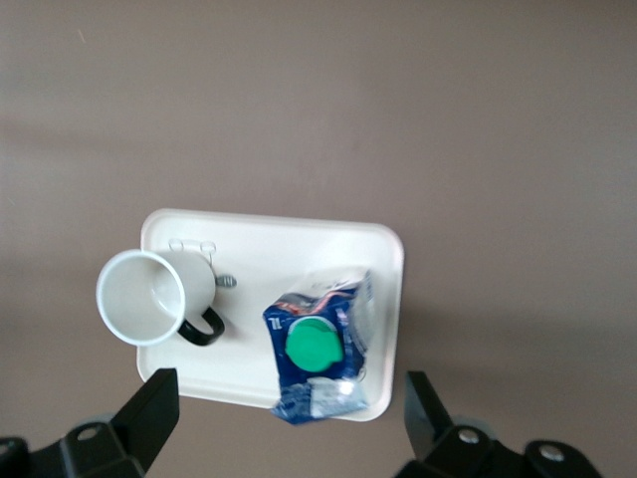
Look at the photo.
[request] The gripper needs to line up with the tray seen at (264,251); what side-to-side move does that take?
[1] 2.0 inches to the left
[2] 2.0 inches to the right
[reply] 1
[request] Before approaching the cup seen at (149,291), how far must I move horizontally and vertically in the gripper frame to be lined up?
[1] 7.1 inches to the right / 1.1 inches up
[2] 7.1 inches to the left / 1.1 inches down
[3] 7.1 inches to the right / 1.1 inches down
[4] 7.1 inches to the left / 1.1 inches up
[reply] 2
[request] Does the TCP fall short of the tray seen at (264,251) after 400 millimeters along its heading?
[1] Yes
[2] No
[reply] 2
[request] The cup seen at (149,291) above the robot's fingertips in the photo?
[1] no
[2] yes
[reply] 2
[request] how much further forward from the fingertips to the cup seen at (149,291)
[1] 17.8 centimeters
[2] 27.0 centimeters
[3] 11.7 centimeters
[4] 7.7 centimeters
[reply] 2
